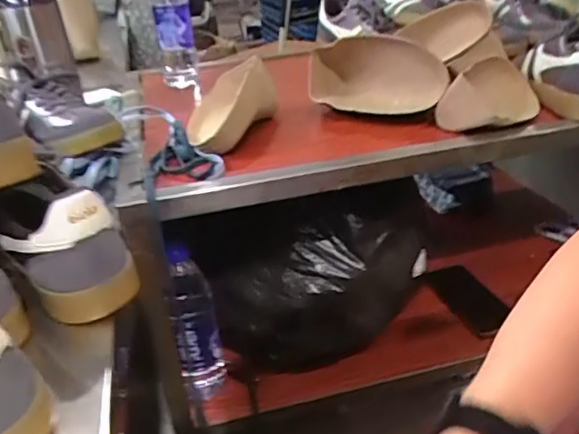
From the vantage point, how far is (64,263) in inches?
15.22

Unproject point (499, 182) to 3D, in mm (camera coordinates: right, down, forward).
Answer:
(437, -72, 1107)

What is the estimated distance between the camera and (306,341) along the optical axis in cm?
71.6

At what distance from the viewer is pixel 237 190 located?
0.54 metres

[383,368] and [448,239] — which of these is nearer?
[383,368]

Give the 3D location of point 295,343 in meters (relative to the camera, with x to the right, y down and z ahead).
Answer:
(0.008, 0.170, 0.715)

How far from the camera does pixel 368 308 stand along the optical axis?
28.51 inches

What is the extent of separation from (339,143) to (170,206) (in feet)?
0.80

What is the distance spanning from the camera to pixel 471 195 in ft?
3.60

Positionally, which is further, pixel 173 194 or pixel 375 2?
pixel 375 2

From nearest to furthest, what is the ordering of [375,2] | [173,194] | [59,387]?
[59,387] < [173,194] < [375,2]

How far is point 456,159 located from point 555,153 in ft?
2.07

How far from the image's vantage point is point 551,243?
974 mm

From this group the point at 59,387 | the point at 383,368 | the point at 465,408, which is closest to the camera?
the point at 465,408

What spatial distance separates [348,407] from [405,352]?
0.365 ft

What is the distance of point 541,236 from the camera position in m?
0.98

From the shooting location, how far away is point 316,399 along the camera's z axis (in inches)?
28.20

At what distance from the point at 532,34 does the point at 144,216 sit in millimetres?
794

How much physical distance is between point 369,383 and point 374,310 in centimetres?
9.9

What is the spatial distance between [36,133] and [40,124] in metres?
0.01

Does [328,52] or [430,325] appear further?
[430,325]

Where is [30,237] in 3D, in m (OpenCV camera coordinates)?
(-0.189, 0.015, 0.389)

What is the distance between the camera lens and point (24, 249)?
394mm
